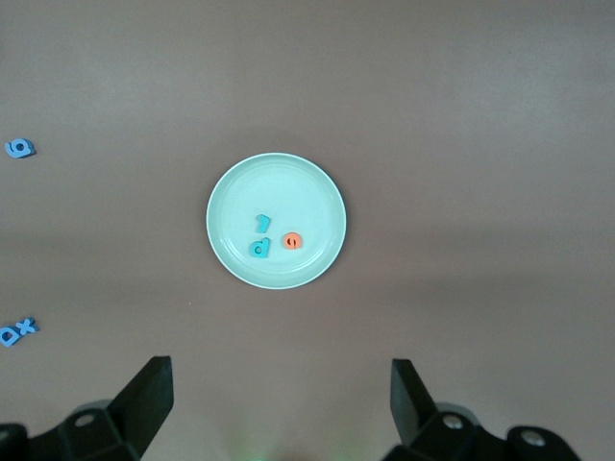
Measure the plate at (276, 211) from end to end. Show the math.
Actual span: about 19.8 cm
Opposite edges: (206, 220), (345, 220)
Apparent span = 345 - 206 = 139 px
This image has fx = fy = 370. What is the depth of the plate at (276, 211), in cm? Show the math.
Distance = focal length * actual span / apparent span = 370 * 19.8 / 139 = 52.7 cm
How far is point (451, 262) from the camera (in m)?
0.567
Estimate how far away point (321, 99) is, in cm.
51.4
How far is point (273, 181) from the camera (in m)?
0.533
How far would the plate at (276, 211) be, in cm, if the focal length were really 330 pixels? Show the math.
Distance = focal length * actual span / apparent span = 330 * 19.8 / 139 = 47.0 cm
